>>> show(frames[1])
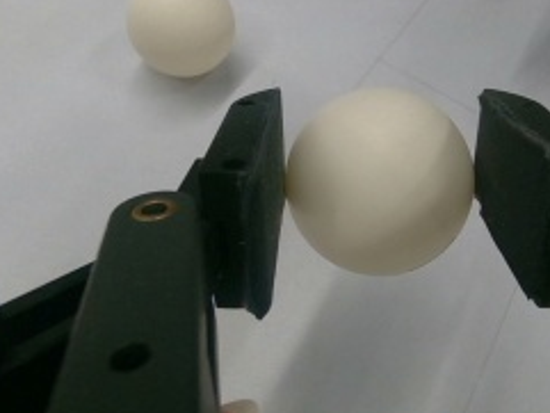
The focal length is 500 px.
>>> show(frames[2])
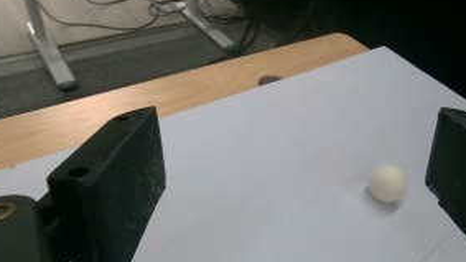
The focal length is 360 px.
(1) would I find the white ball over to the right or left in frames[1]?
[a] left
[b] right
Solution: [b]
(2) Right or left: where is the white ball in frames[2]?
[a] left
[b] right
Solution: [b]
